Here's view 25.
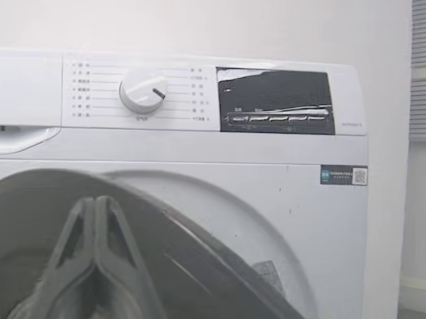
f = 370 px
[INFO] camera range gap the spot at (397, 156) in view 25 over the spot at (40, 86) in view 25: 92.5 cm
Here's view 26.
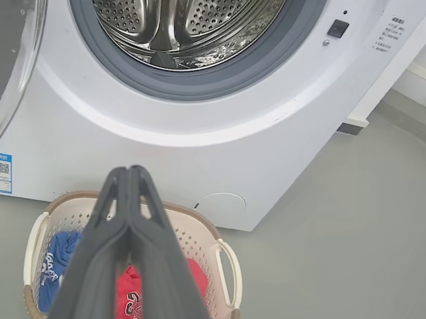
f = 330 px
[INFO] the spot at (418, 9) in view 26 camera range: 47.4 cm
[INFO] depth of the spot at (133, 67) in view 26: 47.4 cm
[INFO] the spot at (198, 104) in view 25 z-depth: 48.3 cm
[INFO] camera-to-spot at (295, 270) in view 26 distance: 78.6 cm
